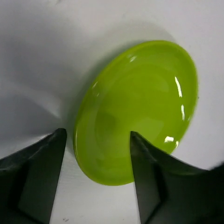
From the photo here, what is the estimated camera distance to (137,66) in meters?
0.159

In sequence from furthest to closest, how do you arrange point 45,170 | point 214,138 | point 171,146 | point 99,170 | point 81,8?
point 214,138
point 171,146
point 99,170
point 81,8
point 45,170

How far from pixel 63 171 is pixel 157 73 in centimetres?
12.8

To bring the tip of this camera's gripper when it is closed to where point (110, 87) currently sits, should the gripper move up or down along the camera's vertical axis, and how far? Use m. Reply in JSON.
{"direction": "up", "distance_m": 0.038}

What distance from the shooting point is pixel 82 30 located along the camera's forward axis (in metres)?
0.128

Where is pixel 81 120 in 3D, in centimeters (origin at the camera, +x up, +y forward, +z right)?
(-0.7, 14.7, -2.5)

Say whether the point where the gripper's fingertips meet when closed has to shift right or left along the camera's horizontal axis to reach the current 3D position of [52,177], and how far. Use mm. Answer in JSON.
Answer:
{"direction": "left", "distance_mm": 25}

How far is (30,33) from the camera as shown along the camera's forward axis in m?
0.111

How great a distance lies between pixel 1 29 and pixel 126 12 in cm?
8.9

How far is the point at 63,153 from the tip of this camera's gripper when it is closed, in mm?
30

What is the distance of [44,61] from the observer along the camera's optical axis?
12.2 cm

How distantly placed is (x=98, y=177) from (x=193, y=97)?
138 mm

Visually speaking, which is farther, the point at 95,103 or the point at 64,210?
the point at 64,210

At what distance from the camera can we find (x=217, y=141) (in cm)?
34.0

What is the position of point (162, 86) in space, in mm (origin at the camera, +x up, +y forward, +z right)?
(26, 187, 51)

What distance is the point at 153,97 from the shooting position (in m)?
0.188

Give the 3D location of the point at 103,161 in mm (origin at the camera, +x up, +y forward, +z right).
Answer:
(-50, 184, -9)

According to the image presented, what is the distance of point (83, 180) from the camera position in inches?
7.44

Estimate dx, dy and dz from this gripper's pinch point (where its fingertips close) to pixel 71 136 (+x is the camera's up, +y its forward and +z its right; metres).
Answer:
(-0.003, 0.010, -0.023)

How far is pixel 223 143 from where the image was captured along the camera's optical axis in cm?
36.0

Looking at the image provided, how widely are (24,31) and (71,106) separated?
0.204ft

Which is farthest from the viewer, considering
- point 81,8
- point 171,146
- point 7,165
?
point 171,146

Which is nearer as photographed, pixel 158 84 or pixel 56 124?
pixel 56 124

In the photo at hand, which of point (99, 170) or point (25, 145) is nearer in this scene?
point (25, 145)

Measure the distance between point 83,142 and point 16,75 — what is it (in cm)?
7.5

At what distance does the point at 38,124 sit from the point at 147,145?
0.083m

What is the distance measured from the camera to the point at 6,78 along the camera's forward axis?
11.4cm
